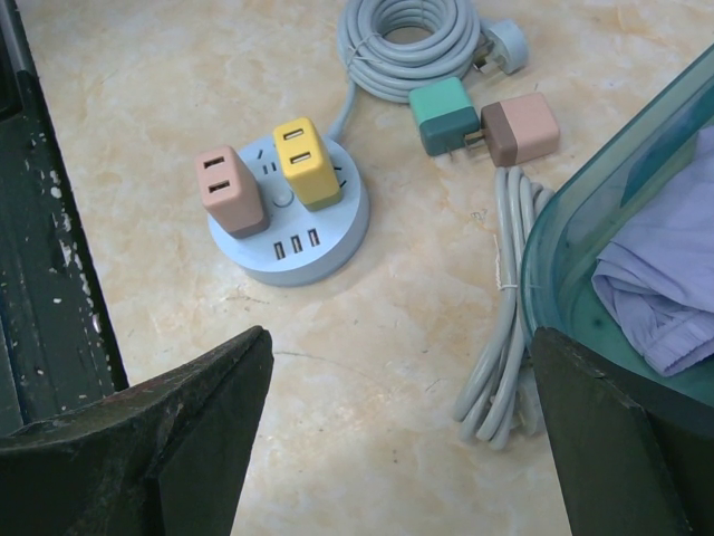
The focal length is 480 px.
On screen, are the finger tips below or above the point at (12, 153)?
Below.
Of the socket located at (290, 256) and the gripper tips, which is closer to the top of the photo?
The socket located at (290, 256).
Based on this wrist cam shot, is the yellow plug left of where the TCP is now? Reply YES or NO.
YES.
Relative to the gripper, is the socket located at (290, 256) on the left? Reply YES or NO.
YES.
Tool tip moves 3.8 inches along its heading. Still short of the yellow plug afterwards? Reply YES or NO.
YES.
